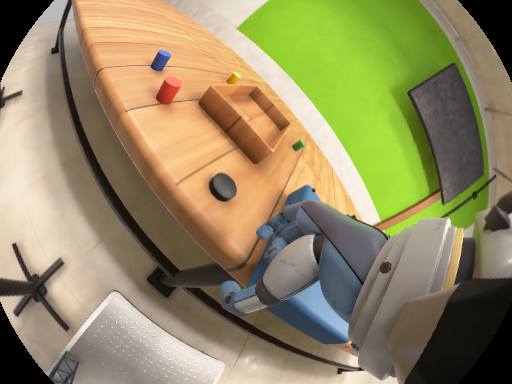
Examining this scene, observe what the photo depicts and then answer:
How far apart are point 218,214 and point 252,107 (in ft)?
1.163

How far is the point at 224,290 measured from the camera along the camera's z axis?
0.339 feet

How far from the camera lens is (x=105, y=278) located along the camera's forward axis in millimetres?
462

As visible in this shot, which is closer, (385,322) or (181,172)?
(385,322)

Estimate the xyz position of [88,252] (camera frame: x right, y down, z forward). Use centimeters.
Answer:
(-75.7, 27.3, 45.0)

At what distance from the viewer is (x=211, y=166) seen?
21.8 cm

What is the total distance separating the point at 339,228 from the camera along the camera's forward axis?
69mm

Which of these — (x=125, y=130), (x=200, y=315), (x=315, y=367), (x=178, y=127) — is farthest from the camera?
(x=315, y=367)

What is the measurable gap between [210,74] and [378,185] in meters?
2.103

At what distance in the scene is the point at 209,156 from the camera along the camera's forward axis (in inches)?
8.80

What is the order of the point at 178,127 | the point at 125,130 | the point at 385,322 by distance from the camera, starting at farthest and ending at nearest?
1. the point at 178,127
2. the point at 125,130
3. the point at 385,322

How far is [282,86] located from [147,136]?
1.847m

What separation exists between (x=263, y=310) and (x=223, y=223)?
1134 mm

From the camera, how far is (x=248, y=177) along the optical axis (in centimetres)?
26.6

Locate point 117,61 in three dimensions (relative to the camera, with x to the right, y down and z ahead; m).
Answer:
(-0.236, -0.222, 0.151)

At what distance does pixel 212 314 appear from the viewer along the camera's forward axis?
74.5cm

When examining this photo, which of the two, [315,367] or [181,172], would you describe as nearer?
[181,172]

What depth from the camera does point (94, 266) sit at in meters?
0.446

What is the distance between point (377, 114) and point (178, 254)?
2144 millimetres

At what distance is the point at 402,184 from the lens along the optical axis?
60.04 inches

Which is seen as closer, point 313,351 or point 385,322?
point 385,322

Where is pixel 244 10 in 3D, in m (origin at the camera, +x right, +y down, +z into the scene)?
(-0.142, -2.248, 1.193)

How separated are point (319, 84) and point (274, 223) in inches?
72.59
